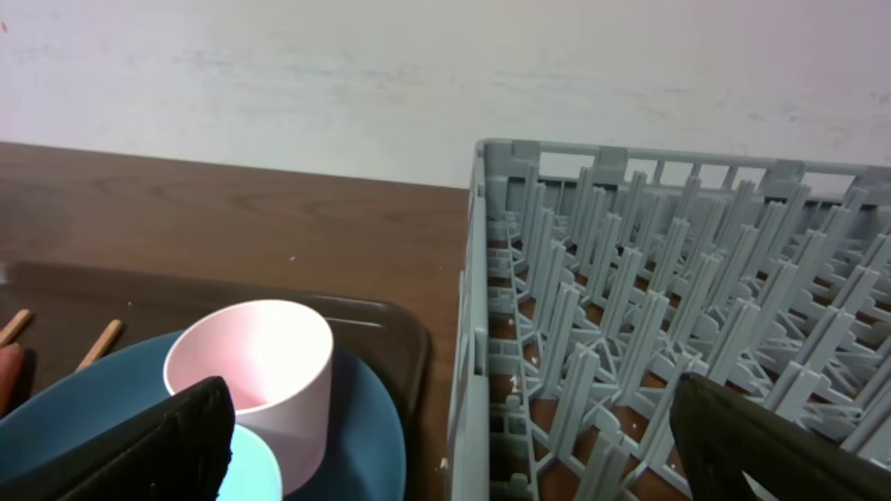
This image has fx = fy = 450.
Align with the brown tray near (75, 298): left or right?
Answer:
left
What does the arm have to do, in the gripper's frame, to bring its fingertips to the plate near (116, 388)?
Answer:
183 mm to the left, 105 mm down, 122 mm forward
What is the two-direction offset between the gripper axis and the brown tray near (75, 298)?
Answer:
305 mm to the left, 121 mm down
